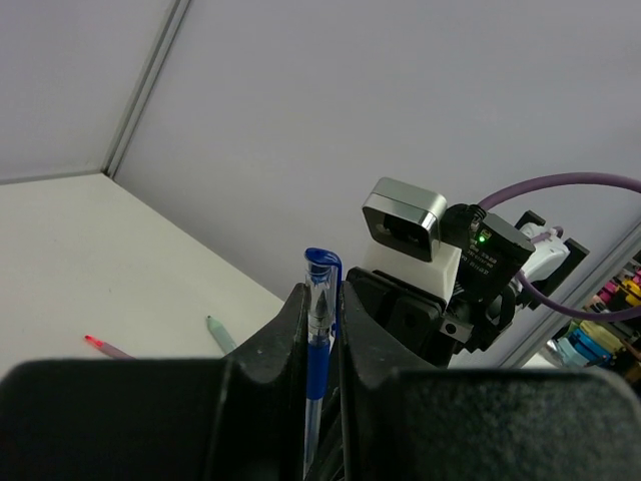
In this picture, how far from the camera is the point at 557,151? -> 74.9 centimetres, roughly.
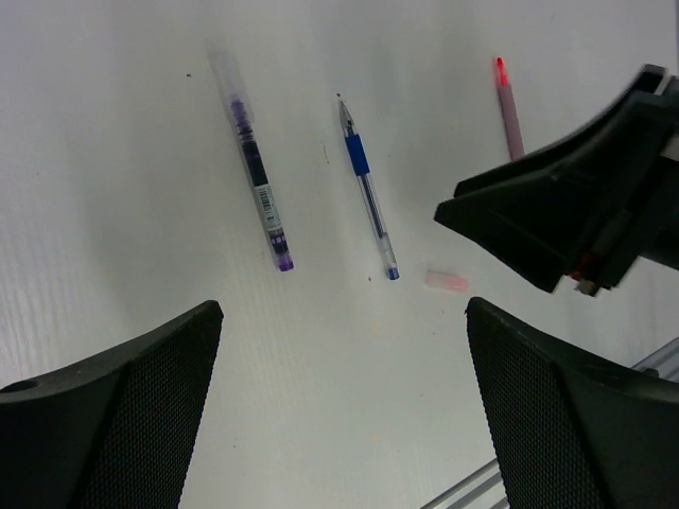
In this picture, how far from the camera is the point at 417,122? -> 33.7 centimetres, roughly.
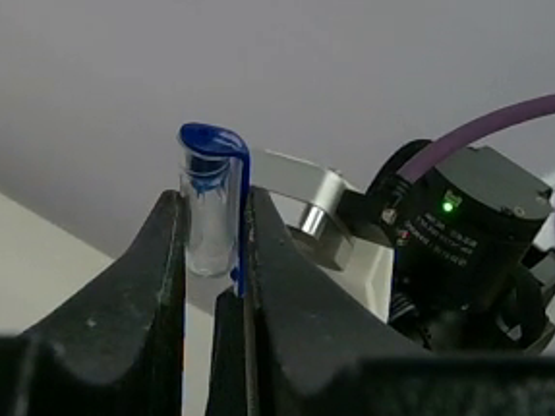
In this picture, how far from the camera is the point at 202,70? -> 86.9 centimetres, roughly.
